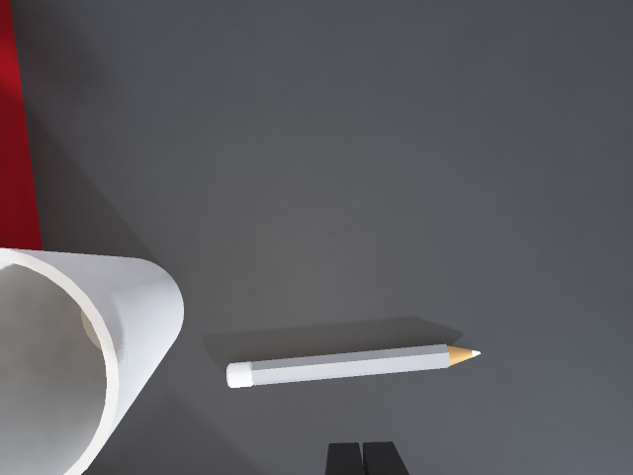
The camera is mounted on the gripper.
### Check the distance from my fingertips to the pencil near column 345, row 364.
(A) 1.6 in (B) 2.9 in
B

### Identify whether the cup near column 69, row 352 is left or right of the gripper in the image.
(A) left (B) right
A

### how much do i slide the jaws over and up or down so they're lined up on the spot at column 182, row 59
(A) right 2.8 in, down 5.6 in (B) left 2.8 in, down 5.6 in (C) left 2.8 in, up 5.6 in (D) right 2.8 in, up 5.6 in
C

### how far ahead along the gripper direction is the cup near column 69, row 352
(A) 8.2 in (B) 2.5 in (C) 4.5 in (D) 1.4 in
B

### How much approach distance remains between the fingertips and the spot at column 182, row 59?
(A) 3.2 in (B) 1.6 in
A

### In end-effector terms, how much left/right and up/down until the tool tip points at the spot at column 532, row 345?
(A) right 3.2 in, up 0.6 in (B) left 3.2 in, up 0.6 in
A

